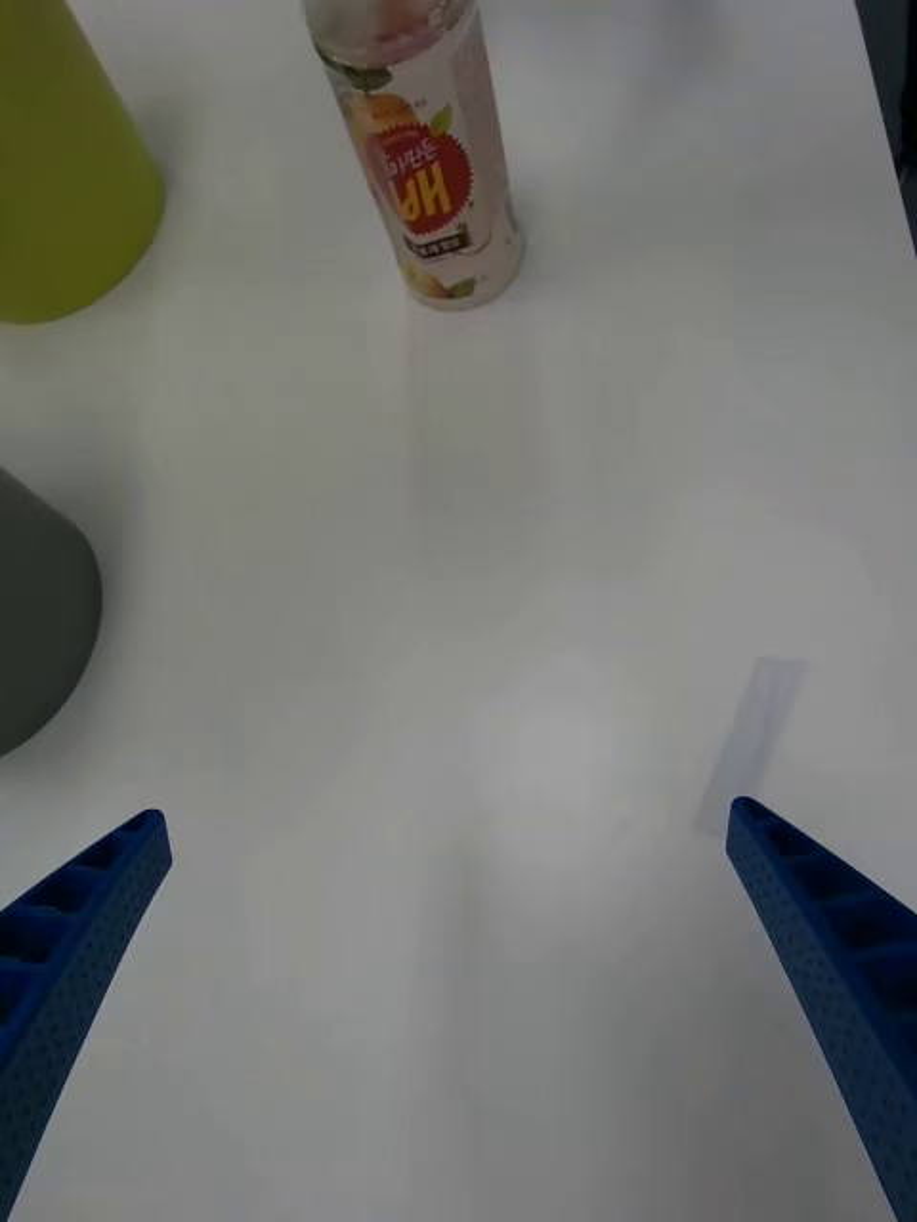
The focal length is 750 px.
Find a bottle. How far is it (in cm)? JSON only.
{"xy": [419, 104], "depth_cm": 29.6}
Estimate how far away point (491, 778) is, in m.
0.334
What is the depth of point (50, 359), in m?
0.469
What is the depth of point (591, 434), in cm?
37.3
